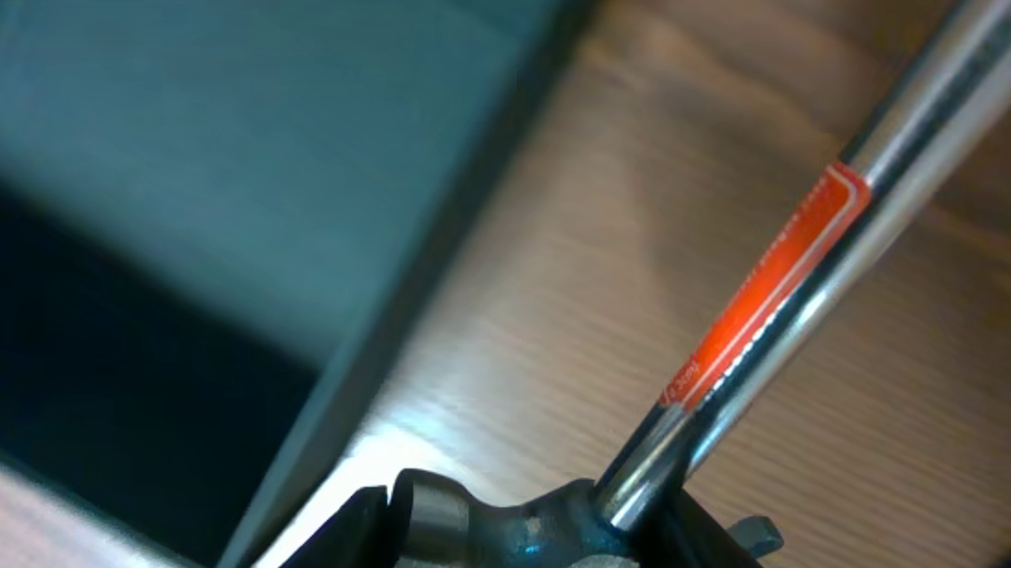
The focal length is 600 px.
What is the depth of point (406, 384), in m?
0.228
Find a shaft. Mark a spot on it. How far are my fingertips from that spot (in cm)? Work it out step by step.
Where the fingertips would meet: pixel (509, 533), depth ≈ 9.5 cm
Shaft: pixel (1010, 23), depth ≈ 6.0 cm
Forward = object depth - fingertip depth = 6.0 - 9.5 = -3.5 cm
Right of the fingertips ≈ 5.0 cm
Down from the fingertips ≈ -6.4 cm
Straight-line distance = √(forward² + right² + down²) = √((-3.5)² + 5.0² + (-6.4)²) = 8.8 cm
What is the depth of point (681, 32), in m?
0.209
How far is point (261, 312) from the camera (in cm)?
22.4
